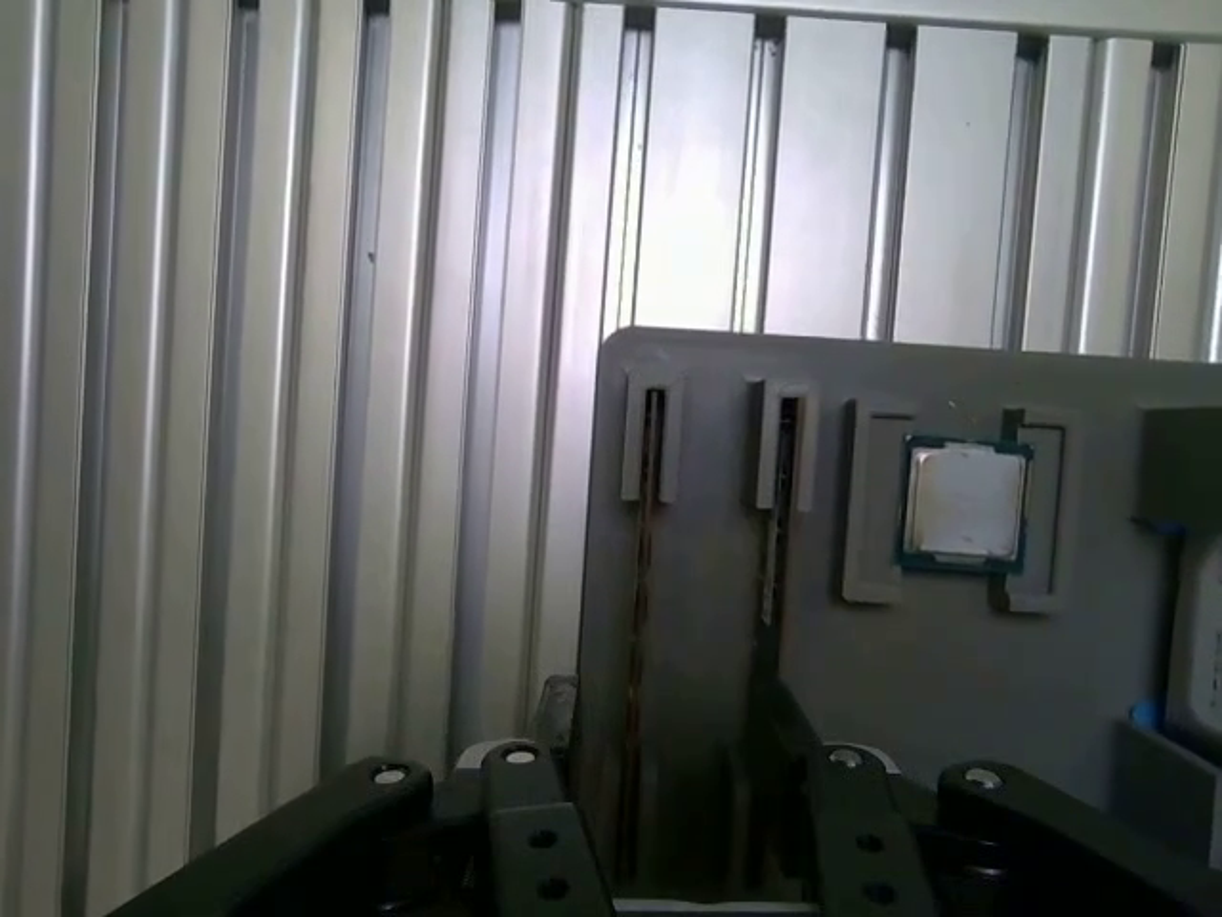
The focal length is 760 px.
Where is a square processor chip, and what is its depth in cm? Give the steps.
Pixel: (965, 488)
Endpoints: (960, 570), (968, 442)
Apparent span = √((968 − 960)² + (570 − 442)²) = 128 px
Physical span ≈ 3.6 cm
Depth = focal length × physical span / apparent span = 760 × 3.6 / 128 = 21.4 cm
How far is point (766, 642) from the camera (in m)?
0.221
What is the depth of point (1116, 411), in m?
0.218
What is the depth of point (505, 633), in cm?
23.0
